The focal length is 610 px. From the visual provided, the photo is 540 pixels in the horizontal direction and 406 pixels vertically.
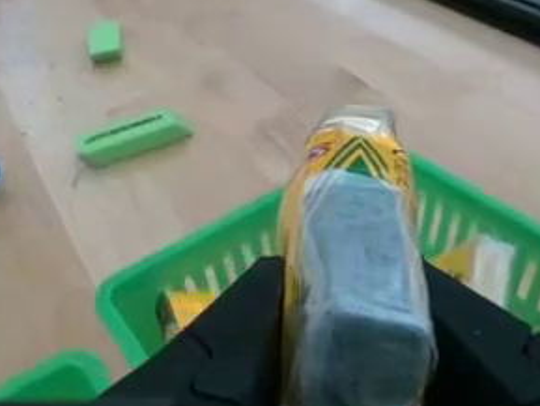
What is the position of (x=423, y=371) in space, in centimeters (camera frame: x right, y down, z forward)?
(1.7, 1.8, 6.6)

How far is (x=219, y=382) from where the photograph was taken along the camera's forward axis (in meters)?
0.063

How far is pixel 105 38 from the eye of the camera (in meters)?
0.414

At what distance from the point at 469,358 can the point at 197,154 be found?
254 mm

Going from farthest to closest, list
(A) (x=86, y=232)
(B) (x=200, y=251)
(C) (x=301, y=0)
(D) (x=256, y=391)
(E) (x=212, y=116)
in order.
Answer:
(C) (x=301, y=0), (E) (x=212, y=116), (A) (x=86, y=232), (B) (x=200, y=251), (D) (x=256, y=391)

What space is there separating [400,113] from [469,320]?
0.856 ft

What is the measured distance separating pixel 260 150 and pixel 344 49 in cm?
12.1

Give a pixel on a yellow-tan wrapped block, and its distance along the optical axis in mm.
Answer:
(352, 240), 79 mm

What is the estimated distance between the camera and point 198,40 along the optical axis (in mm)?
421

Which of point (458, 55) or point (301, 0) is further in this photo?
point (301, 0)

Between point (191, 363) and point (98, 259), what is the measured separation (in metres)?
0.205

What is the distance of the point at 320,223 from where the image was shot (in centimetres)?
8.1

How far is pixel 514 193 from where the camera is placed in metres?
0.269

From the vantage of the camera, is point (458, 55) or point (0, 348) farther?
point (458, 55)

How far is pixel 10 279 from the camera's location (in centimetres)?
25.5

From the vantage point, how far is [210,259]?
178 millimetres

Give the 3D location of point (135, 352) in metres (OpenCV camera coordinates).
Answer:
(-0.034, 0.038, 0.155)

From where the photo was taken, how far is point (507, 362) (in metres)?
0.067
